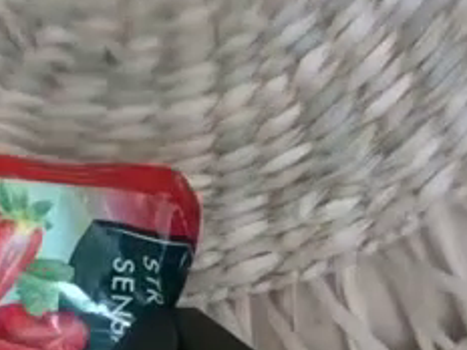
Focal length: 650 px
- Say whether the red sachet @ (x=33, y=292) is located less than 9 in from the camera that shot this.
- Yes
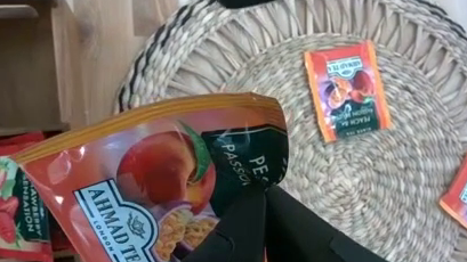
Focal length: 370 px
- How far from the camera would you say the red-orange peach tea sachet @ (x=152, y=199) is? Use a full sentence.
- The z-distance from the camera to the red-orange peach tea sachet @ (x=152, y=199) is 4.2 in.
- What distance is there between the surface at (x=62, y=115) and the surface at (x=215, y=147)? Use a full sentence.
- A string stretched from the surface at (x=62, y=115) to the surface at (x=215, y=147) would measure 6.6 in.
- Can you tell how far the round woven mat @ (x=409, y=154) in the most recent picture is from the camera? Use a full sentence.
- The z-distance from the camera to the round woven mat @ (x=409, y=154) in the most recent picture is 13.0 in.
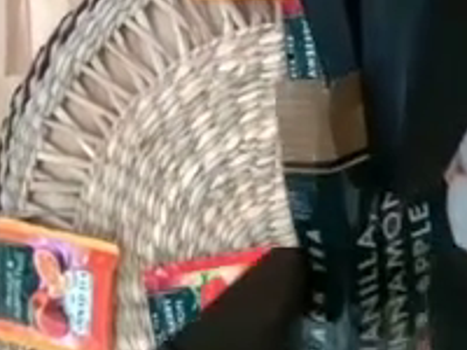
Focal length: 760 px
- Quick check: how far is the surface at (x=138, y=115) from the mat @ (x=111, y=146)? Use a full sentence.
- Going straight from the surface at (x=138, y=115) to the mat @ (x=111, y=146) covers 0.9 in.
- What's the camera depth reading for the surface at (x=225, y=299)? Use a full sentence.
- The camera is separated from the surface at (x=225, y=299) by 3.4 in.
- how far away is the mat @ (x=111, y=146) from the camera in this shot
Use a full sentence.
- The z-distance from the camera to the mat @ (x=111, y=146) is 14.9 in.
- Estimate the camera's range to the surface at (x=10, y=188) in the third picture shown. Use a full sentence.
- Seen from the camera, the surface at (x=10, y=188) in the third picture shown lies at a depth of 16.0 in.
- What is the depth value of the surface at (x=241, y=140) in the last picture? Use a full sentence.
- The distance from the camera to the surface at (x=241, y=140) in the last picture comes out to 13.5 in.
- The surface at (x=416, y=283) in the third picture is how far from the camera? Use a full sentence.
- Seen from the camera, the surface at (x=416, y=283) in the third picture lies at a depth of 4.3 in.
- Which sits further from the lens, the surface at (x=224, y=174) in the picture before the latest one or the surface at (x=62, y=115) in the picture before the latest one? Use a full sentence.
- Ranking the surface at (x=62, y=115) in the picture before the latest one and the surface at (x=224, y=174) in the picture before the latest one by depth, the farther comes out as the surface at (x=62, y=115) in the picture before the latest one.
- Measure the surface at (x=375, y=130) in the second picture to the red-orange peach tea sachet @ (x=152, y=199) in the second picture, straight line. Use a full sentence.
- As the crow flies, the surface at (x=375, y=130) in the second picture to the red-orange peach tea sachet @ (x=152, y=199) in the second picture is 10.3 in.
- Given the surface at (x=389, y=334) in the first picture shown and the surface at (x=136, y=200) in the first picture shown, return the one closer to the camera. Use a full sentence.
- Of the surface at (x=389, y=334) in the first picture shown and the surface at (x=136, y=200) in the first picture shown, the camera is closer to the surface at (x=136, y=200) in the first picture shown.
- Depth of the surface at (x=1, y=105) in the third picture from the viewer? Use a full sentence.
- The distance from the camera to the surface at (x=1, y=105) in the third picture comes out to 16.4 in.
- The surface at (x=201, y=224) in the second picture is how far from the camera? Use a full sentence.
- The distance between the lens and the surface at (x=201, y=224) in the second picture is 4.3 in.
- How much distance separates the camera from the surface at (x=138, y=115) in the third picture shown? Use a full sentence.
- Relative to the camera, the surface at (x=138, y=115) in the third picture shown sits at a depth of 14.5 in.
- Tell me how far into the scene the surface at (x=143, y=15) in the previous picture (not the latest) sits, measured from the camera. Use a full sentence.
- The distance from the camera to the surface at (x=143, y=15) in the previous picture (not the latest) comes out to 11.3 in.
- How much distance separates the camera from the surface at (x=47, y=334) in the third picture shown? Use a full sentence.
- The camera is separated from the surface at (x=47, y=334) in the third picture shown by 15.6 in.
